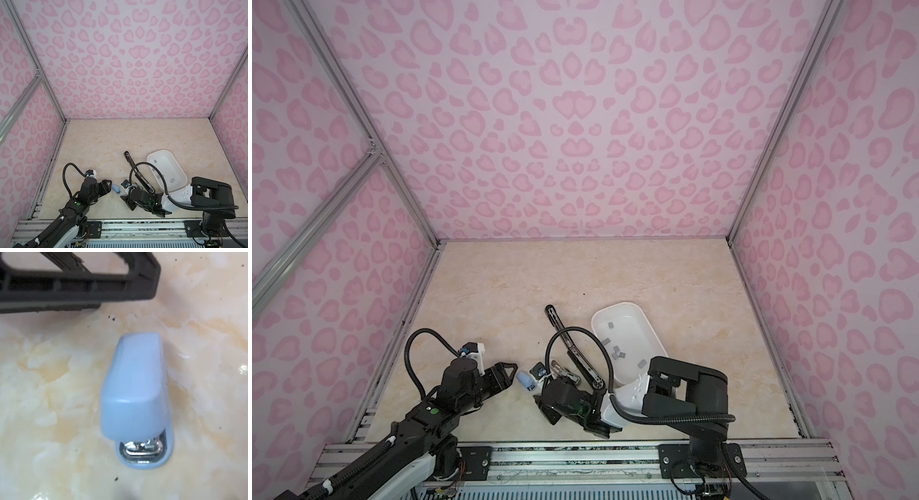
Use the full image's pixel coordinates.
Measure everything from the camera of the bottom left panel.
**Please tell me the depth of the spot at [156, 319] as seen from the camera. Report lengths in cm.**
That's 15.7 cm.

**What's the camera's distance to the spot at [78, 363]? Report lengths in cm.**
Roughly 15.4 cm.

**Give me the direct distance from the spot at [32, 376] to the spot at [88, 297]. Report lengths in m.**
It's about 0.081 m.

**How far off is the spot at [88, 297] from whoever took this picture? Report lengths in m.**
Somewhere near 0.092 m.

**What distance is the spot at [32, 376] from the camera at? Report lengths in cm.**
The spot at [32, 376] sits about 15.7 cm away.

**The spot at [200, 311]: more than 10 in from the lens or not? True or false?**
false

